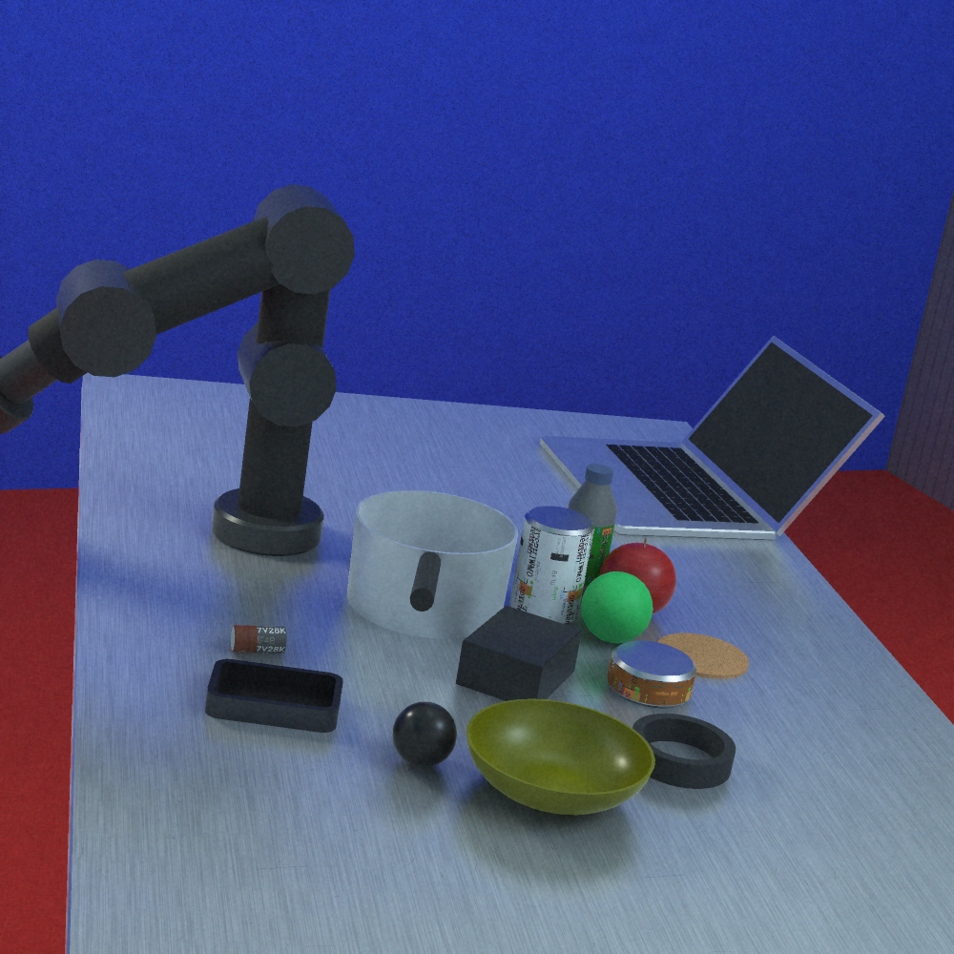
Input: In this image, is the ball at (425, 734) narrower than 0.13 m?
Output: yes
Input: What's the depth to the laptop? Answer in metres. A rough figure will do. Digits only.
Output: 2.4
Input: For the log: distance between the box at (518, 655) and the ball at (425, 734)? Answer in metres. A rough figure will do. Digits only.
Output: 0.2
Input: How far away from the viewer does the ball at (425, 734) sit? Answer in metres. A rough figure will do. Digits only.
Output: 1.6
